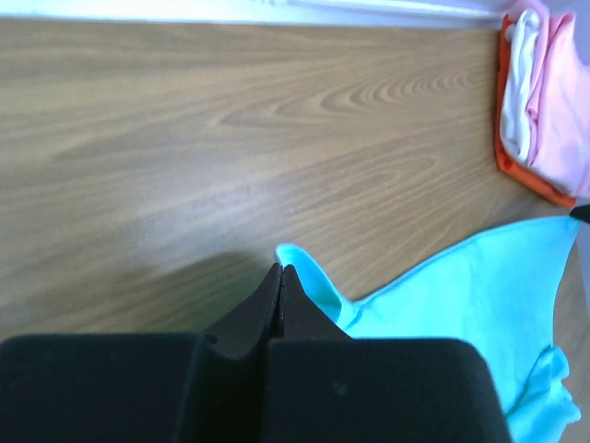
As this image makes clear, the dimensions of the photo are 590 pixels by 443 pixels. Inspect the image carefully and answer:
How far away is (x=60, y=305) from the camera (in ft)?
0.597

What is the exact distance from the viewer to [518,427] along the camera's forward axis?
0.435 m

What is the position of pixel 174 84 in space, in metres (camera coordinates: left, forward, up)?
(0.075, 0.219, 0.086)

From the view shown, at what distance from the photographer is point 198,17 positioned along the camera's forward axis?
9.00 inches

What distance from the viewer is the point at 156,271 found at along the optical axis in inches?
8.28

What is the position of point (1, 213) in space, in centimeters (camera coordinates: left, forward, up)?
(14.0, 16.9, 0.6)

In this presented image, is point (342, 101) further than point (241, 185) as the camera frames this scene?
Yes

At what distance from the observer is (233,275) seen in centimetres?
23.9

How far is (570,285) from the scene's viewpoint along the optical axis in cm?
58.5

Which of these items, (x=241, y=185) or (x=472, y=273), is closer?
(x=241, y=185)

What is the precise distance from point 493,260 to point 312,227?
0.927 ft

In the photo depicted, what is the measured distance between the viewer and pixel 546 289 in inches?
19.87

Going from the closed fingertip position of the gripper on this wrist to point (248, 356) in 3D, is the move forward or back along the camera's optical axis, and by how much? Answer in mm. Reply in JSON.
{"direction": "back", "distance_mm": 109}

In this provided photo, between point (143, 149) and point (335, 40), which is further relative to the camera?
point (335, 40)

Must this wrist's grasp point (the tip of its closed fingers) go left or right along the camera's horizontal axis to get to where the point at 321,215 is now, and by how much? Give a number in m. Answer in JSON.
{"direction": "right", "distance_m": 0.025}

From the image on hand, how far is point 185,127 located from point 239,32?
81 millimetres

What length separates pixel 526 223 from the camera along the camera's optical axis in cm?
47.1

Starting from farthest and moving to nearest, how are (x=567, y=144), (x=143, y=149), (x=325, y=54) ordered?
1. (x=567, y=144)
2. (x=325, y=54)
3. (x=143, y=149)

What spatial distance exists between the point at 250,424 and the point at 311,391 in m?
0.039

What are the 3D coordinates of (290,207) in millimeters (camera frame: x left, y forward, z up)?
(5, 267, 14)

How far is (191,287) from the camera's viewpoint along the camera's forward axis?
0.222m

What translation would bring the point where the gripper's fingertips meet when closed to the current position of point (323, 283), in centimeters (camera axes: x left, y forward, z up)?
(-2.5, 11.1, -2.3)

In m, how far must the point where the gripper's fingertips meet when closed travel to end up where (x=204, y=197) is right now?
0.102

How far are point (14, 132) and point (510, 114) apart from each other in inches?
18.75

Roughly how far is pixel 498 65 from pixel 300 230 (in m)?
0.387

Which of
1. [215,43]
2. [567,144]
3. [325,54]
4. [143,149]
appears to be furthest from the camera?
[567,144]

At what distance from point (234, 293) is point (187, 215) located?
60 millimetres
